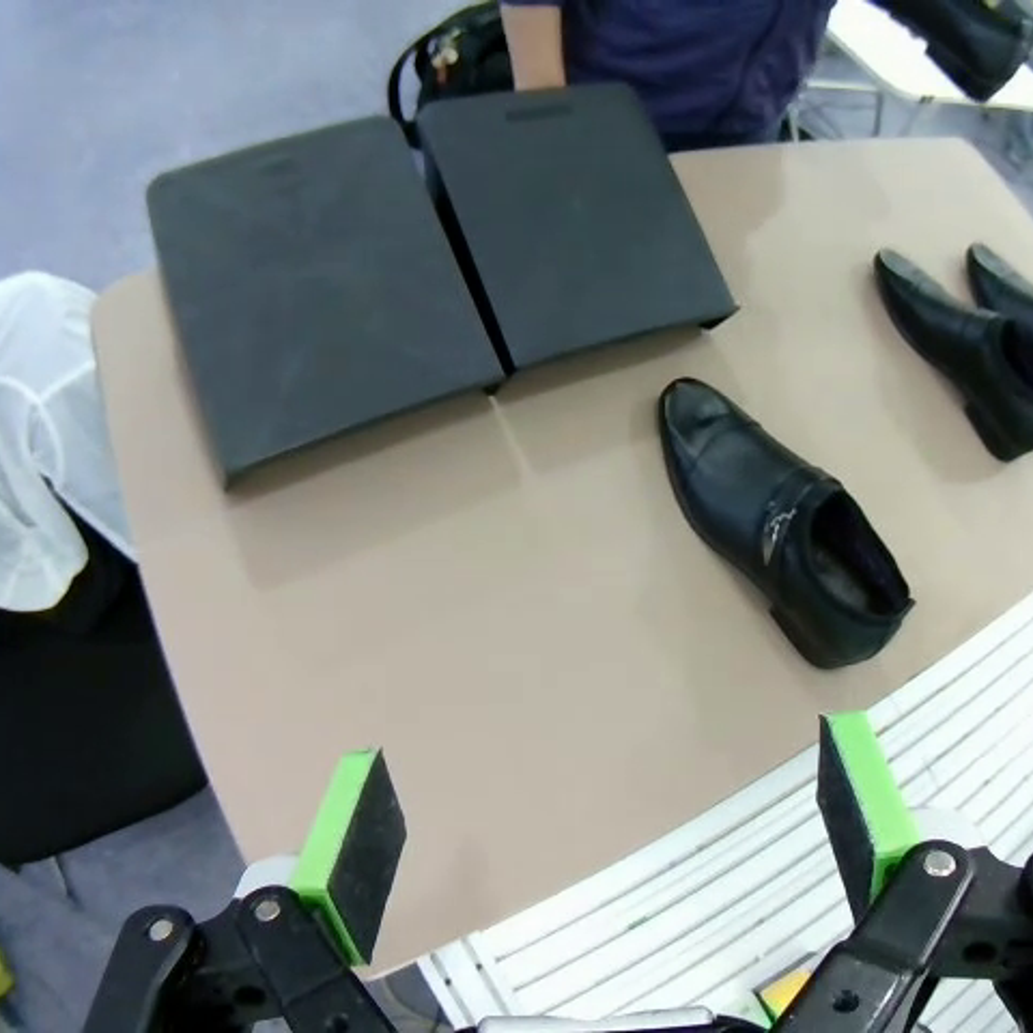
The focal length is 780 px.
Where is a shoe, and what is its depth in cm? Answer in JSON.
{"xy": [775, 517], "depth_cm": 56.1}
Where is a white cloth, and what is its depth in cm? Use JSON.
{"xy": [5, 429], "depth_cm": 72.4}
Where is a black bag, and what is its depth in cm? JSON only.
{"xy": [459, 52], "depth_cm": 149.9}
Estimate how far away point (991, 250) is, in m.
0.86
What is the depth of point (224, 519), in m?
0.53
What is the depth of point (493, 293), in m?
0.57
